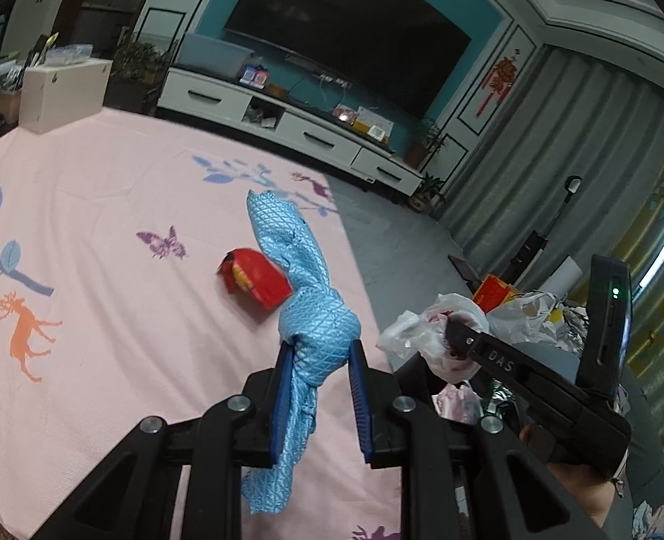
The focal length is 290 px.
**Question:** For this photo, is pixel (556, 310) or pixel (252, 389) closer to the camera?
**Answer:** pixel (252, 389)

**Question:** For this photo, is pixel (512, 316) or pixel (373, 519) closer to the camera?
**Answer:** pixel (373, 519)

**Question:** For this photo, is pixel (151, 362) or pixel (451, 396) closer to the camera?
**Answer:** pixel (151, 362)

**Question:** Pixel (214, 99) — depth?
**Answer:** 152.3 cm

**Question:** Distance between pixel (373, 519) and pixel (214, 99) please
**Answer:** 203.6 cm

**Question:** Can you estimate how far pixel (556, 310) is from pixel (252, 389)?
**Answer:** 148.8 cm

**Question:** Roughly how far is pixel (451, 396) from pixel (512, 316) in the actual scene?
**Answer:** 74.6 cm

